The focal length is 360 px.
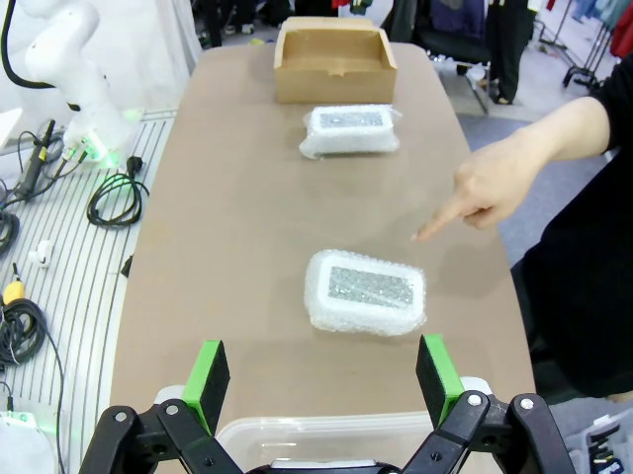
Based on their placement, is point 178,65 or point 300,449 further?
point 178,65

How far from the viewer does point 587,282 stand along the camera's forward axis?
0.469 m

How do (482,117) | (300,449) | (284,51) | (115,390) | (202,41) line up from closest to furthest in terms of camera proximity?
(300,449) → (115,390) → (284,51) → (482,117) → (202,41)

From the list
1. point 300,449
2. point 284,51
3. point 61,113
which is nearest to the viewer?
point 300,449

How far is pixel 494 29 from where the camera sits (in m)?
1.842

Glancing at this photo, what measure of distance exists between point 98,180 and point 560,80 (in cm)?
351.4

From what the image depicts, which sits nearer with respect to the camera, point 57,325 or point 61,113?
point 57,325

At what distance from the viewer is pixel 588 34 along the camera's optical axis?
3.205 meters

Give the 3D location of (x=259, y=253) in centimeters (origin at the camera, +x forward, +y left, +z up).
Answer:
(53.1, 8.5, -1.2)

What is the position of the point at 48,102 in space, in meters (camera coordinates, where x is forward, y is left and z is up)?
(1.579, 1.579, 0.846)

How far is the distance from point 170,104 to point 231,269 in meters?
1.794

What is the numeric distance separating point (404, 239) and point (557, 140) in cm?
27.2

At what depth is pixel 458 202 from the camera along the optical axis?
1.245 ft

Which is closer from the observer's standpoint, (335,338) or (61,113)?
(335,338)

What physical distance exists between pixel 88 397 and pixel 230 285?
375 mm

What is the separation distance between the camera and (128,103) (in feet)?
5.965

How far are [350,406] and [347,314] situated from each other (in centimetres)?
12.0

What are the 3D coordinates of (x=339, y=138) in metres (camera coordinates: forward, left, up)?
(0.595, -0.039, 0.182)

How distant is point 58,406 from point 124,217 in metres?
0.430

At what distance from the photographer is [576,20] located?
9.732 feet

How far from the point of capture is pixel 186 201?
58.2 cm

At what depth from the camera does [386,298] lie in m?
0.430

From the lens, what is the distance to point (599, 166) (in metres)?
1.961
